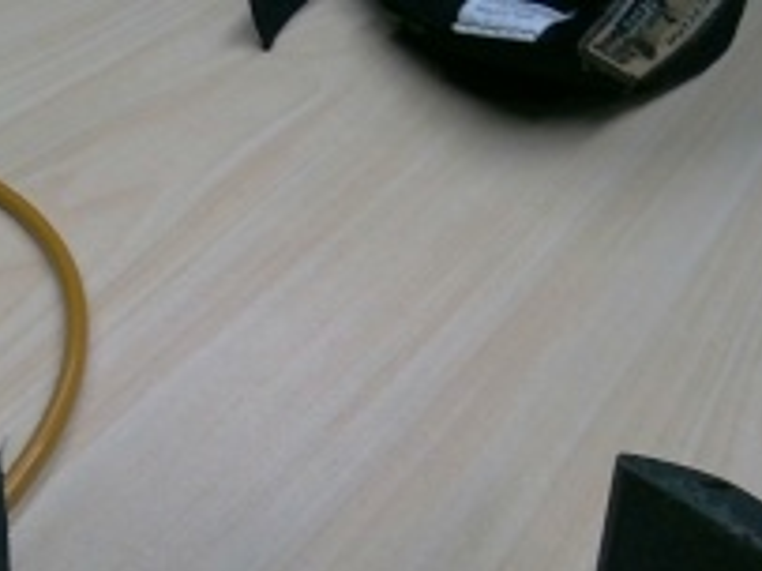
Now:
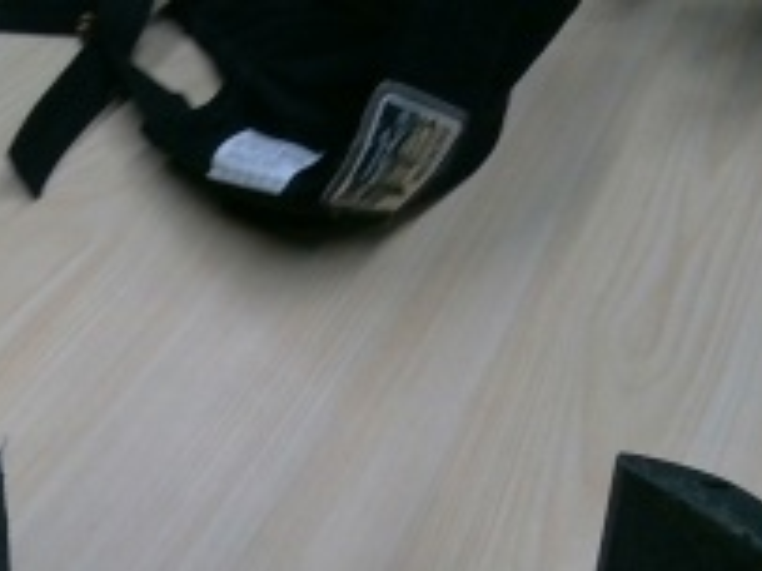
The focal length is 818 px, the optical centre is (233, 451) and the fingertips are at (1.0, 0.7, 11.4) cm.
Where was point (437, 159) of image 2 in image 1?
[697, 22]
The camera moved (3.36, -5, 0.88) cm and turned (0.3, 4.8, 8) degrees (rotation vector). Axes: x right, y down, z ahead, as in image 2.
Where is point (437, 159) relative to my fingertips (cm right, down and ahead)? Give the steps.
In image 1: (697, 22)
Lens distortion: small
With the camera's turn undone = (697, 22) rotated by (-0.3, -4.8, -8) degrees = (549, -9)
Disparity in y = -9 - 159 = -168 px
Pixels from centre = -9 - 451 = -460 px
Depth = (focal length * move down - pixels from centre * move ahead) / disparity = (818 * (-5) - (-460) * 0.88) / (-168) = (-4090 - (-404.8)) / (-168) = -3685.2 / (-168) = 21.9 cm
Right of the camera = (x - centre x) * depth / focal length = (437 - 233) * 21.9 / 818 = 5.5 cm
Down from the camera = (y - centre y) * depth / focal length = (159 - 451) * 21.9 / 818 = -7.8 cm
Offset = (right, down, depth) - fingertips = (5.5, -7.8, 21.9) - (1.0, 0.7, 11.4) = (4.5, -8.5, 10.5) cm
Between the fingers? no
